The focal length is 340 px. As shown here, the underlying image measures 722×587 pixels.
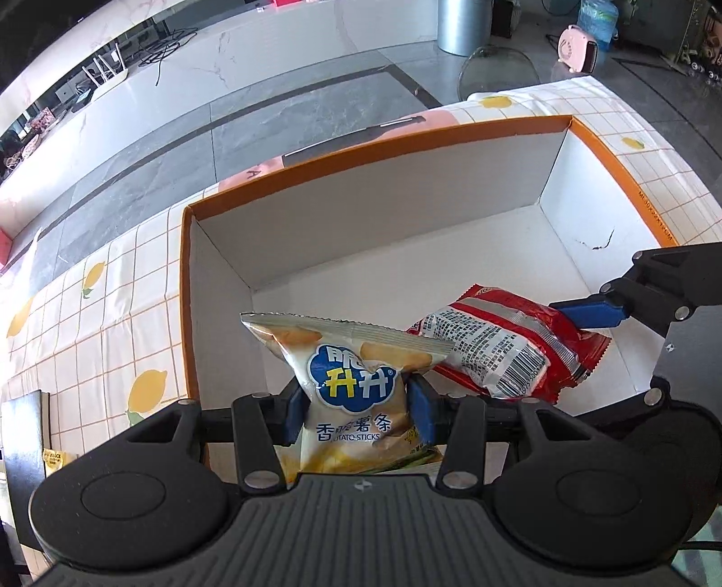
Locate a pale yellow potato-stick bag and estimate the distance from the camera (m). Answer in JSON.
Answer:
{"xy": [347, 361], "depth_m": 0.124}

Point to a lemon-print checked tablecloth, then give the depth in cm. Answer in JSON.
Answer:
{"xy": [104, 316], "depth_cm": 27.9}

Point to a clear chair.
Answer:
[497,72]

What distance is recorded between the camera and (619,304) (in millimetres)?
152

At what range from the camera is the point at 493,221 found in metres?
0.279

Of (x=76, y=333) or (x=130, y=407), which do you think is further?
(x=76, y=333)

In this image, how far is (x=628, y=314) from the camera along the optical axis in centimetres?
14.9

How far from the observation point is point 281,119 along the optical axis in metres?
1.010

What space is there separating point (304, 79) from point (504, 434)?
1411 mm

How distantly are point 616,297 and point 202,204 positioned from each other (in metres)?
0.249

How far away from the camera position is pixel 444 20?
1.027 meters

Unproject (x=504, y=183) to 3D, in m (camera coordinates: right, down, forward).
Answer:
(0.115, -0.096, 0.245)

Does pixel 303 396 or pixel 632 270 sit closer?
pixel 303 396

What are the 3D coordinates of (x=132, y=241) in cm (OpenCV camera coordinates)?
(-26.5, -6.9, 31.7)

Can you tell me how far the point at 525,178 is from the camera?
0.244 m

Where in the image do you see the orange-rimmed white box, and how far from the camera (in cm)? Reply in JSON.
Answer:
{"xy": [369, 150], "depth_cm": 18.4}

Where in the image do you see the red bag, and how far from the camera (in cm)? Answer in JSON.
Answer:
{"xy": [497, 347], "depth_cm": 17.4}

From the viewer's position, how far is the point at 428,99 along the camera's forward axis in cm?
99.2

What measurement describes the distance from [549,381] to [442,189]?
5.97 inches

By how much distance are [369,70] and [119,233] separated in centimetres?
110.4

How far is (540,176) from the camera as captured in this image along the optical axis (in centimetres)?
24.7
